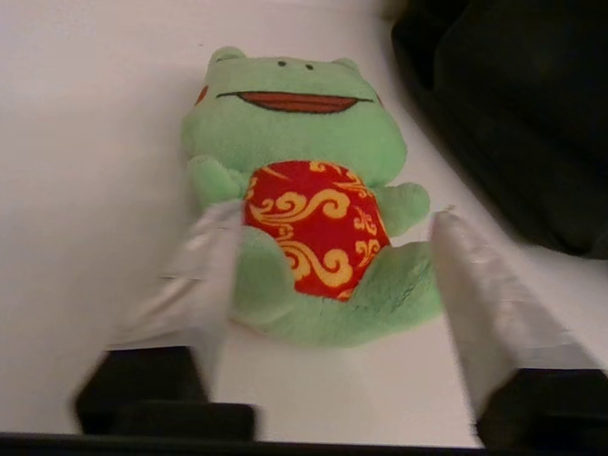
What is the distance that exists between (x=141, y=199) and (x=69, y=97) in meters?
0.109

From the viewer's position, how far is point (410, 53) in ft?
1.460

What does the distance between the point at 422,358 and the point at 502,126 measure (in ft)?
0.707

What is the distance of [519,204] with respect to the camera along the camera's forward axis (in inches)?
12.71

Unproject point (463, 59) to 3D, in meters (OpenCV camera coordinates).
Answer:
(0.146, -0.155, 0.381)

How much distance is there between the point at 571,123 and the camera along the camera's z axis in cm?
32.1

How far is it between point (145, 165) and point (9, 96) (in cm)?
10.4

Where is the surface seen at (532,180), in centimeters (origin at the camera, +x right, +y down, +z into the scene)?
(17.7, -3.7, 32.2)

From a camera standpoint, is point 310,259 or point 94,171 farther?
point 94,171

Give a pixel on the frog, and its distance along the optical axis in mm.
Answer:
(307, 139), 213 mm

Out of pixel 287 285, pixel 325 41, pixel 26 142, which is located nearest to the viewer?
pixel 287 285

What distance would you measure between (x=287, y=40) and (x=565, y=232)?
1.013 feet

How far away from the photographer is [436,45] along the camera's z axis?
421mm

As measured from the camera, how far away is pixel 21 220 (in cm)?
21.7

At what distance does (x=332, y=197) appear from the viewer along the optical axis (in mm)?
189

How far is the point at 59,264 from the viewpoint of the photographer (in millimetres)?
207

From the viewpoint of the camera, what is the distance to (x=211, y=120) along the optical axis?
0.213 meters

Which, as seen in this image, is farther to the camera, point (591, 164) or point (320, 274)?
point (591, 164)
